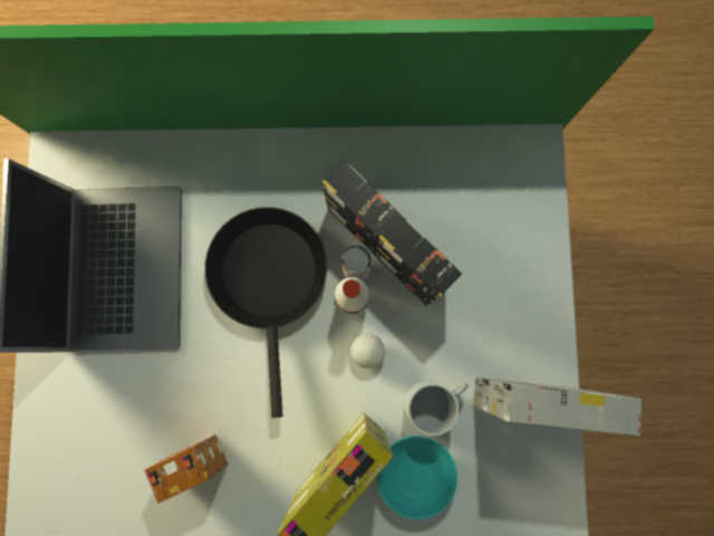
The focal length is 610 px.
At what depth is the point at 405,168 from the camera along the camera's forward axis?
1259 mm

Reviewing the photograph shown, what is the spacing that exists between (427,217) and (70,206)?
72.2 cm

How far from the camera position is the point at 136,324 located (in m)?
1.204

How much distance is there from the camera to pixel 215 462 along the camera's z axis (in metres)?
1.104

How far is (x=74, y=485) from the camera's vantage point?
1.173 m

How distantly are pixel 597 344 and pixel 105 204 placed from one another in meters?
1.546

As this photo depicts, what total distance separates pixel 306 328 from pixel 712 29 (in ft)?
6.226

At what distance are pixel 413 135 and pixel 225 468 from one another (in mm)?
765

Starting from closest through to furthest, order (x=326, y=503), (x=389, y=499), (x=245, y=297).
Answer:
1. (x=326, y=503)
2. (x=389, y=499)
3. (x=245, y=297)

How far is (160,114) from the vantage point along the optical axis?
1.192 meters

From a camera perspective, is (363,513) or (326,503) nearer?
(326,503)

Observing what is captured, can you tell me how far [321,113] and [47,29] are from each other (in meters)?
0.491

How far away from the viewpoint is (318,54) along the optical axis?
0.961 meters

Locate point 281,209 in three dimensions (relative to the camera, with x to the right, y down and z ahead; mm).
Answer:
(-149, -116, 1202)

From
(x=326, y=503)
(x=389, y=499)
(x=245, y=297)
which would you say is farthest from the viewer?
(x=245, y=297)

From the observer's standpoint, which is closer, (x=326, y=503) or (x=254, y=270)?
(x=326, y=503)

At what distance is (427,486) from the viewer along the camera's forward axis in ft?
3.827

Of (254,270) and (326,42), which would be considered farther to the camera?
(254,270)

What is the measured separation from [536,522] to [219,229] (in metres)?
0.830

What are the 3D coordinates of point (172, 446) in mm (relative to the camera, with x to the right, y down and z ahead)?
(-359, 346, 1183)

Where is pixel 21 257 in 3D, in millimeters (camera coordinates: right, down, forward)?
(-588, -19, 1068)

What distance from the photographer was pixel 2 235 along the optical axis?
1.026m

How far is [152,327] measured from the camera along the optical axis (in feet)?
3.947
